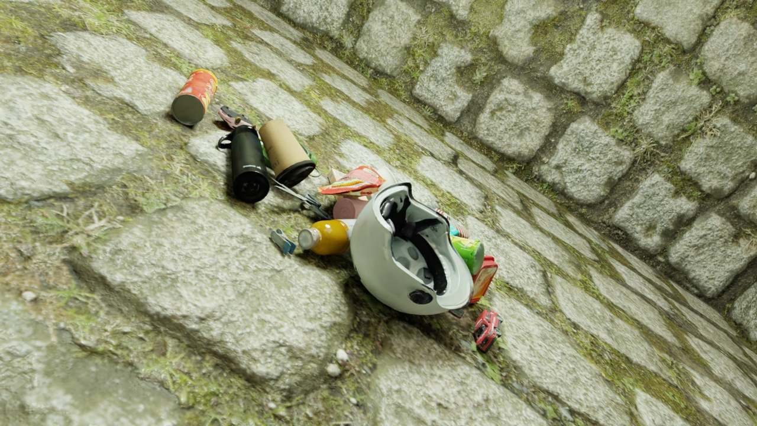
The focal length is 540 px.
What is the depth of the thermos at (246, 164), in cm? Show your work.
Edge pixels: (233, 129), (259, 201)
Actual span across the view ≈ 15.5 cm
Span in the image = sqrt((259 - 233)^2 + (201 - 129)^2) = 77 px
Distance = focal length * actual span / span in the image = 540 * 15.5 / 77 = 108.7 cm
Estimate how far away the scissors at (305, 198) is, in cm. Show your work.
Edge pixels: (273, 178), (331, 219)
Actual span across the view ≈ 14.6 cm
Span in the image = sqrt((331 - 273)^2 + (219 - 178)^2) = 71 px
Distance = focal length * actual span / span in the image = 540 * 14.6 / 71 = 111.0 cm
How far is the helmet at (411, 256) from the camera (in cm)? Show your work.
Edge pixels: (385, 187), (439, 313)
Actual span across the view ≈ 25.4 cm
Span in the image = sqrt((439 - 385)^2 + (313 - 187)^2) = 137 px
Distance = focal length * actual span / span in the image = 540 * 25.4 / 137 = 100.1 cm
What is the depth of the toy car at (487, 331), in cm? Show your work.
Edge pixels: (486, 309), (486, 352)
Actual span across the view ≈ 8.5 cm
Span in the image = 352 - 309 = 43 px
Distance = focal length * actual span / span in the image = 540 * 8.5 / 43 = 106.7 cm
